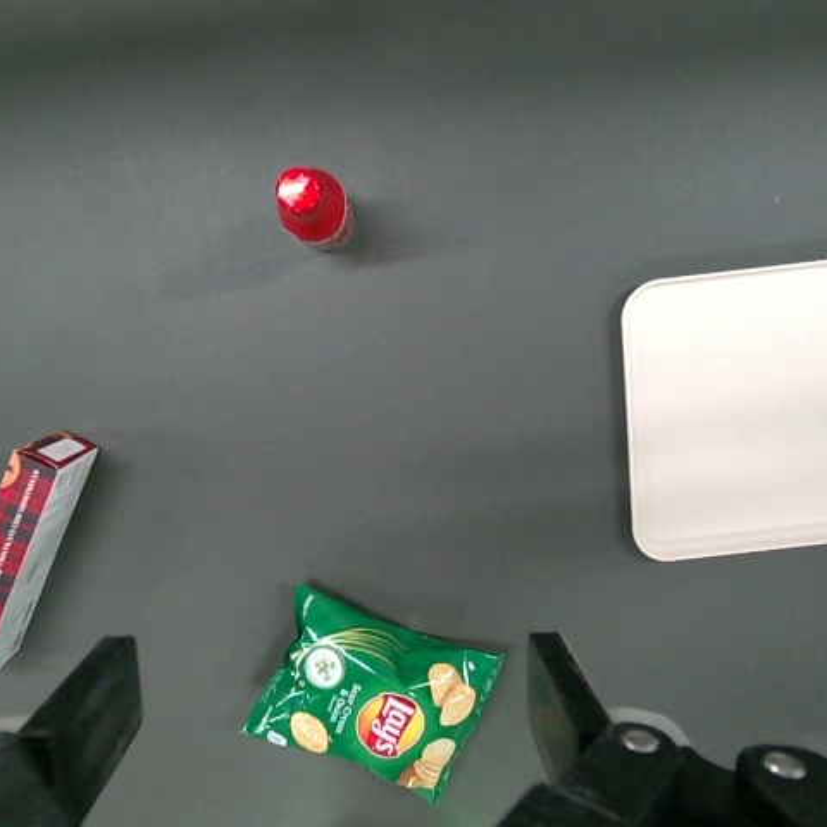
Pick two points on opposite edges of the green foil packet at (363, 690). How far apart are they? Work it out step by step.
Physical size ≈ 18.5 cm
Endpoints: (287, 662), (471, 730)
Apparent size = √((471 - 287)² + (730 - 662)²) = 196 px
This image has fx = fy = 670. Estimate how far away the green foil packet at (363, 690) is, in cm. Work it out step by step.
Depth = focal length × physical size / apparent size = 670 × 18.5 / 196 = 63.2 cm
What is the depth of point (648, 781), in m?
0.093
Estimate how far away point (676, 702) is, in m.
0.673
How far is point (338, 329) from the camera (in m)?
0.609
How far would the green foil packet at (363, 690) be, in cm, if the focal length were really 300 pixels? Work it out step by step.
Depth = focal length × physical size / apparent size = 300 × 18.5 / 196 = 28.3 cm
